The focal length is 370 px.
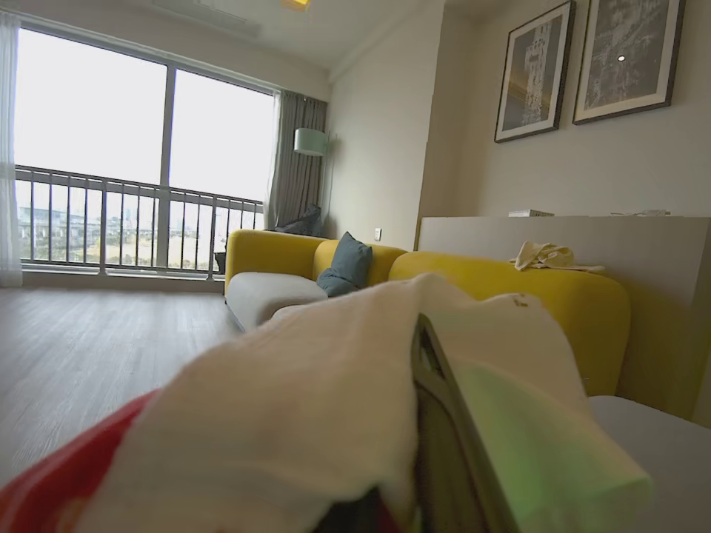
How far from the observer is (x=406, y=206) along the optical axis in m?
2.313

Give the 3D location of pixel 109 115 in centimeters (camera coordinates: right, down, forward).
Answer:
(-201.2, -123.9, 321.2)

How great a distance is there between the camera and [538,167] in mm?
1775

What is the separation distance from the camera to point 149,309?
2726 mm

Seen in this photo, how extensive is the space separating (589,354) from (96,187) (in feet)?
12.143

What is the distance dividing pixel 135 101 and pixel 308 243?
1.962 m

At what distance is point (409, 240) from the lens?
225.4 cm

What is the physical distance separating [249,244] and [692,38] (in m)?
2.674

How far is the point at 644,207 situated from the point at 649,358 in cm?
65.7

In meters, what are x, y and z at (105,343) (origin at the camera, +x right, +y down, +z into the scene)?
(-1.257, 0.393, 1.996)

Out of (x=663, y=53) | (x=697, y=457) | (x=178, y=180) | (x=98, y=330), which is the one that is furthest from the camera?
(x=178, y=180)

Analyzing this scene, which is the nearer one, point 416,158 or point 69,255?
point 416,158

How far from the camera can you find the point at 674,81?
1241 millimetres

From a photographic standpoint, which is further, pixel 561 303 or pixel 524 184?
pixel 524 184

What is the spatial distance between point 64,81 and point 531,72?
135.85 inches

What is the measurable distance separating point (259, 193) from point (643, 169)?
10.470ft

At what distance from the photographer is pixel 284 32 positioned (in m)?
3.069

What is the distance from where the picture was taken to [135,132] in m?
3.303

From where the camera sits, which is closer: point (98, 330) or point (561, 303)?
point (561, 303)

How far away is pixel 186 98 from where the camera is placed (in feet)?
11.161

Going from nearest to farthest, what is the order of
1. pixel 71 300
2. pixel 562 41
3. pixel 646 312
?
pixel 646 312
pixel 562 41
pixel 71 300

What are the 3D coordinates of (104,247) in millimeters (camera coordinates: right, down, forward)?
(-2101, -159, 3319)

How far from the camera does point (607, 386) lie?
98.0 centimetres
